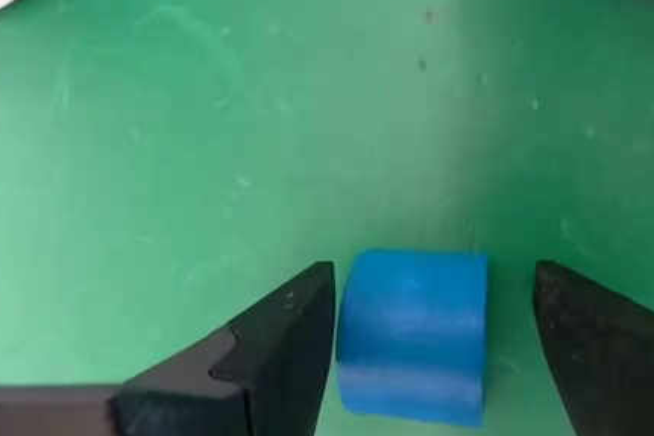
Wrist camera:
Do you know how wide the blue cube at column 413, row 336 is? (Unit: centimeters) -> To grasp the blue cube at column 413, row 336, the gripper must open about 2.9 cm.
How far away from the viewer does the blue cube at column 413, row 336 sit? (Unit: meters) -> The estimated depth of the blue cube at column 413, row 336 from the camera is 0.094 m.
